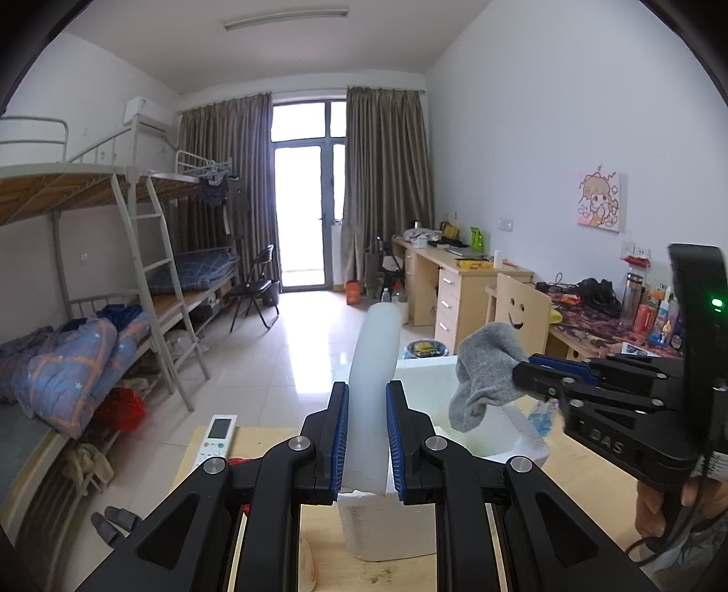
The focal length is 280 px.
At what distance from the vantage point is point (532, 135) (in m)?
1.325

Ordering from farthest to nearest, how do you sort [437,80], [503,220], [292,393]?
[437,80]
[503,220]
[292,393]

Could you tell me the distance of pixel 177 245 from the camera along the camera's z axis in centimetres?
305.0

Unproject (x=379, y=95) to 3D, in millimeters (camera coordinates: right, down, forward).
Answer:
(167, -2857, 2779)

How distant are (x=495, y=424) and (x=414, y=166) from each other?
3587 mm

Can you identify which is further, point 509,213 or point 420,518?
point 509,213

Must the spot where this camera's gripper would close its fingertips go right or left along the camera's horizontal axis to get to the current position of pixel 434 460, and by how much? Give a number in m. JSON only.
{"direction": "right", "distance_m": 0.021}

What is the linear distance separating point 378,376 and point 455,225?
9.860ft

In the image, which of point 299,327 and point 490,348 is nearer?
point 490,348

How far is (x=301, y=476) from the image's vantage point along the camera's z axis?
7.1 centimetres

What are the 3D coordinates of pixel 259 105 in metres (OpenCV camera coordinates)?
(-1.362, -2.699, 2.634)

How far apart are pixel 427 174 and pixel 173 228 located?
3.403 meters

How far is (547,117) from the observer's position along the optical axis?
44.43 inches

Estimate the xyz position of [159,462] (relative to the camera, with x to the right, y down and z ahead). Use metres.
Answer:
(-1.067, 0.749, 1.003)

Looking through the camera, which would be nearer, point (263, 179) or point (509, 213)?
point (509, 213)

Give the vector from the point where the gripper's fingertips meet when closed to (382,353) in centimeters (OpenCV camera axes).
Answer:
(0.8, -1.7, 0.4)

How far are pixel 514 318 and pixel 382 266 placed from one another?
2.112 m

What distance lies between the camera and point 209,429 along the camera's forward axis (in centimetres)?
38.7

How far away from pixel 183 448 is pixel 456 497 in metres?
1.605

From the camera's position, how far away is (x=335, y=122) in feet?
9.901

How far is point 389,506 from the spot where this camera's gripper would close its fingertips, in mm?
108

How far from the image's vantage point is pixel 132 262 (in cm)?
216.0

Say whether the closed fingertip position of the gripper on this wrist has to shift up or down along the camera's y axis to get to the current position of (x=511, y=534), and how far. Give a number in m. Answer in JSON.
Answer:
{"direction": "down", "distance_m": 0.022}

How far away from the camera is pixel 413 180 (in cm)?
324.1

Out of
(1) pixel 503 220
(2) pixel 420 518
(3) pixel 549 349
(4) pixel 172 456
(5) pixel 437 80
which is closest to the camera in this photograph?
(2) pixel 420 518

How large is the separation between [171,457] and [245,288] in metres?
1.838

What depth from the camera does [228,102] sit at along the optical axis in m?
2.528
